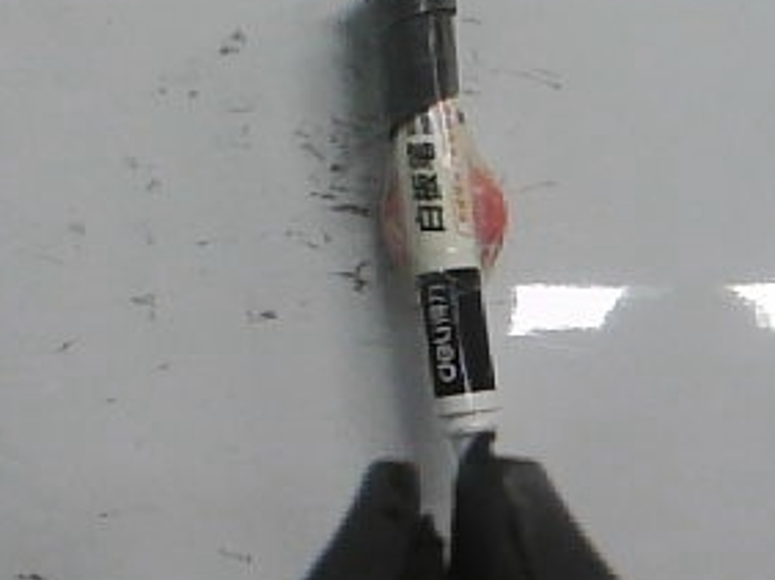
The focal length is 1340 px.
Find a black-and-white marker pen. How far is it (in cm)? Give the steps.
Location: (443, 215)
Edge pixels: (384, 196), (488, 171)
Size in pixels = √((488 − 384)² + (196 − 171)²) = 107 px
Physical size ≈ 2.5 cm
Depth = focal length × physical size ÷ size in pixels = 1340 × 2.5 ÷ 107 = 31.3 cm
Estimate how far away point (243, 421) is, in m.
0.32
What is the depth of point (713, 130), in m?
0.33
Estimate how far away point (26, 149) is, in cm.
32.9
